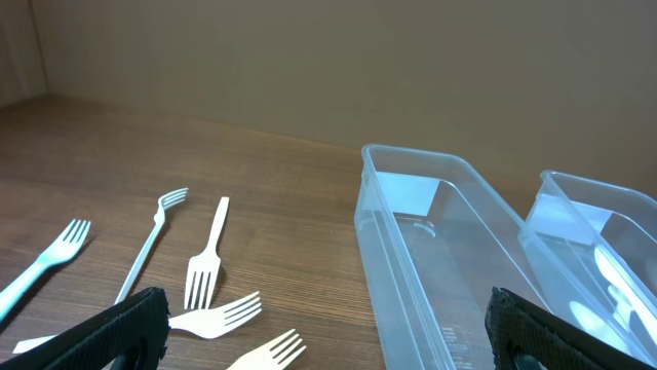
From the end effector fingertips to the light blue plastic fork at (65, 247) it is 32 cm.
Counting only the direction the gripper points, the pale utensil at (203, 262) is ahead of the jaw tips by 18 cm.
Relative to the gripper, the pale utensil at (203, 262) is on the left.
